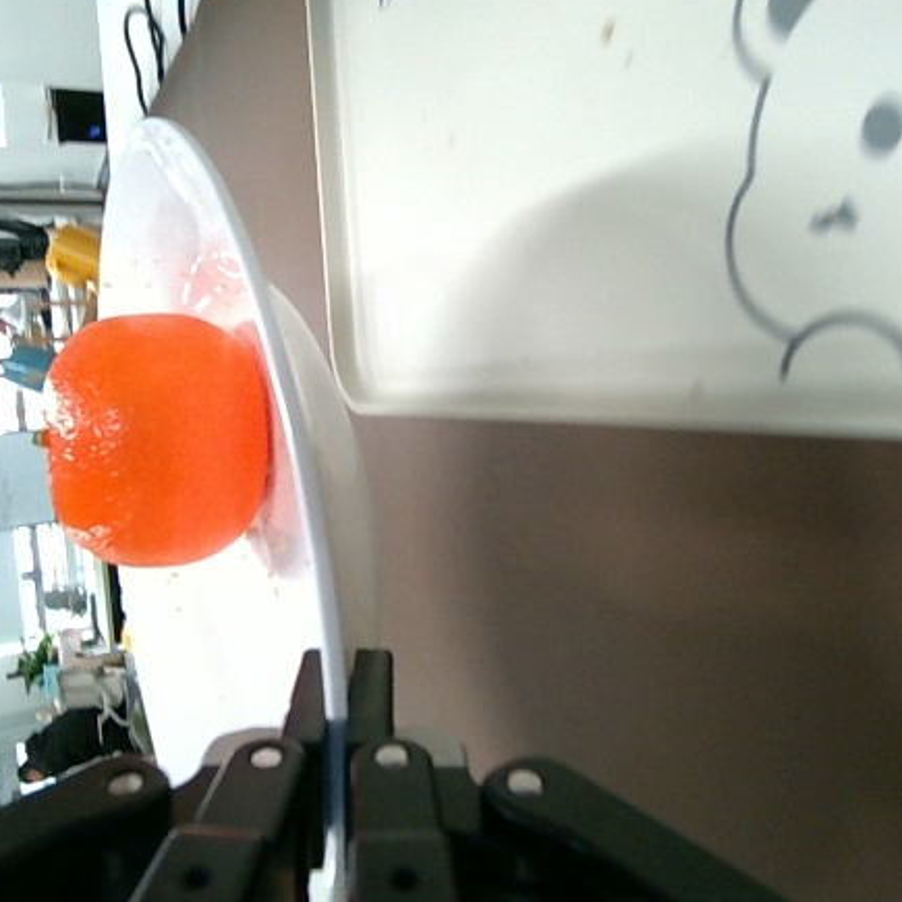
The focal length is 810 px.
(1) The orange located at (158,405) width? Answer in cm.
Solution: 5.6 cm
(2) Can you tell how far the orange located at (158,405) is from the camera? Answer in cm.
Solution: 19.5 cm
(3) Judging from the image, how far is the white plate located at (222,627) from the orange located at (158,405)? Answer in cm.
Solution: 10.2 cm
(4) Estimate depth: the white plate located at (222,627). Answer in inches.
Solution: 10.5 in
